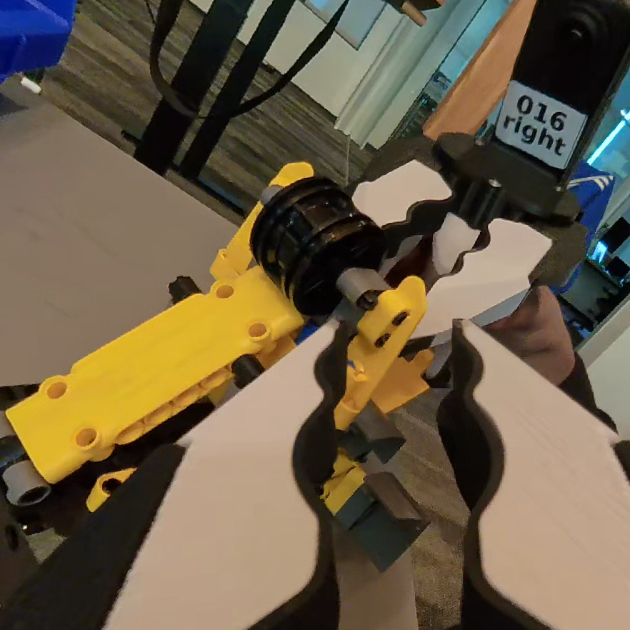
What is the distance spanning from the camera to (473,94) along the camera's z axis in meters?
2.594

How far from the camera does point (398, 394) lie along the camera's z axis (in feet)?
0.695

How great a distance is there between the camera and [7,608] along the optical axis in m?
0.071

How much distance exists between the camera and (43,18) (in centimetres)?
36.8

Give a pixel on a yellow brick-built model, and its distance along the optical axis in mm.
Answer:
(164, 367), 150 mm

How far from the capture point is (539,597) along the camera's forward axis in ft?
0.205

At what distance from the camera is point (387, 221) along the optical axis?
0.670ft

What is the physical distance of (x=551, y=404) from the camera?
3.79 inches

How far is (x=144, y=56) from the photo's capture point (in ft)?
12.669

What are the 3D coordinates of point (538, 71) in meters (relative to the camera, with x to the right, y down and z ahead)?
(0.100, -0.103, 0.249)

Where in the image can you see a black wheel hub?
(313, 233)
